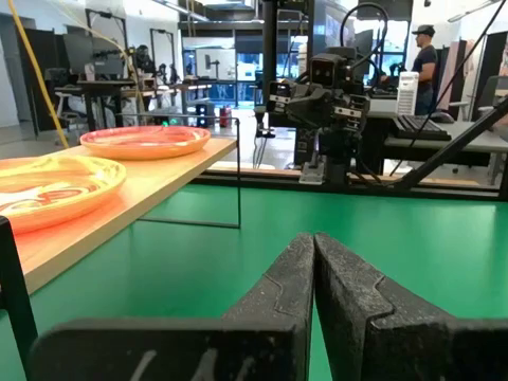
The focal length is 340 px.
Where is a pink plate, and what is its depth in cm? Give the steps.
Location: (144, 148)
Edges: (82, 142), (205, 142)
Apparent span = 205 - 82 = 123 px
Actual span ≈ 14.4 cm
Distance = focal length × actual span / apparent span = 340 × 14.4 / 123 = 39.8 cm
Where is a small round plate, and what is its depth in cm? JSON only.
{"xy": [44, 189], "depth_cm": 28.8}
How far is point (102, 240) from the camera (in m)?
0.228
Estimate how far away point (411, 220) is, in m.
0.630
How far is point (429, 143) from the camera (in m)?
1.058
